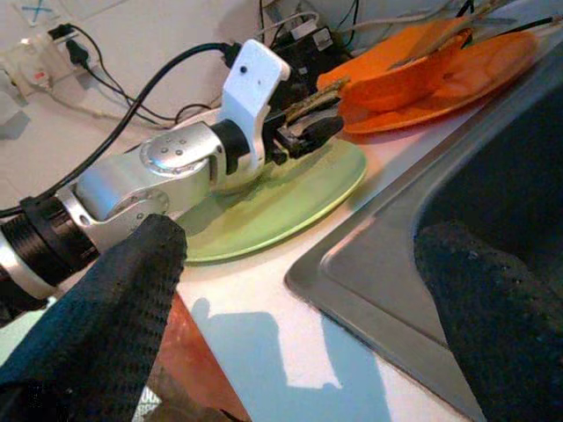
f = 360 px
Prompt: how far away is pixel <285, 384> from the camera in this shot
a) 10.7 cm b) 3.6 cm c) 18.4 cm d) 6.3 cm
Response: c

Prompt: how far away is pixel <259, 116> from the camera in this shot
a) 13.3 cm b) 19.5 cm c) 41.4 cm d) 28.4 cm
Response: d

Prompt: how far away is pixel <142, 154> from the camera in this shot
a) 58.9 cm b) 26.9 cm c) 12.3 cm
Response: b

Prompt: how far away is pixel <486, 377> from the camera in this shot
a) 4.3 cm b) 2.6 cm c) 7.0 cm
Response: c

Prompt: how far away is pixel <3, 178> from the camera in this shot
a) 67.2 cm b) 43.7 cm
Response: a

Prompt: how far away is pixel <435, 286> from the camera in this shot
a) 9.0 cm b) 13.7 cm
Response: a

